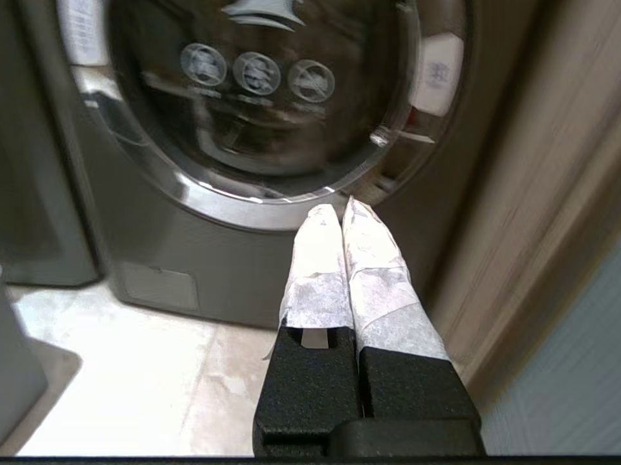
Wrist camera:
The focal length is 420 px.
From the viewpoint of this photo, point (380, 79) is 582 millimeters away.
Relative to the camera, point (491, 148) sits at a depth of 676 millimeters.
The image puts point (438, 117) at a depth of 593 millimeters.
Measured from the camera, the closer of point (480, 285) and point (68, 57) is point (68, 57).
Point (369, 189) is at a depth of 666 millimeters.
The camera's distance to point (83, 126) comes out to 657 millimeters.
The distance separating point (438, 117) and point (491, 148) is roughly 141 millimeters.
